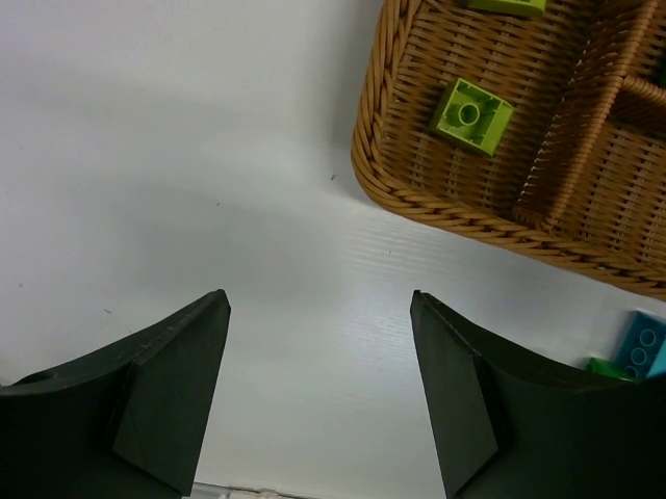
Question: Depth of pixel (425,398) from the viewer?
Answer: 325 mm

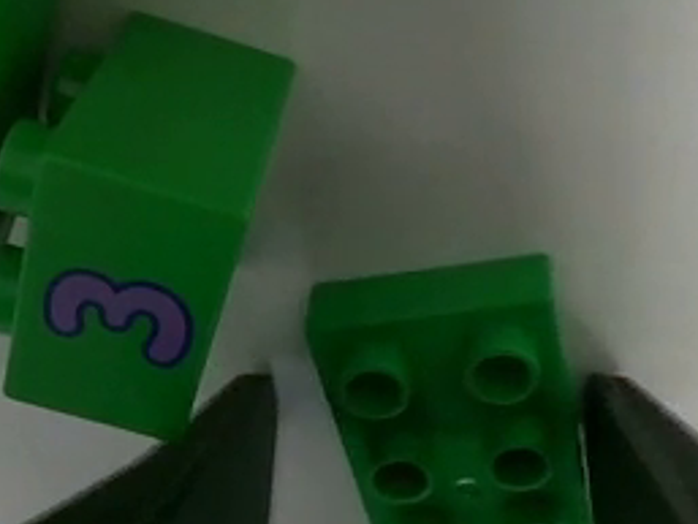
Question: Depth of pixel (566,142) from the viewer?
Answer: 124 mm

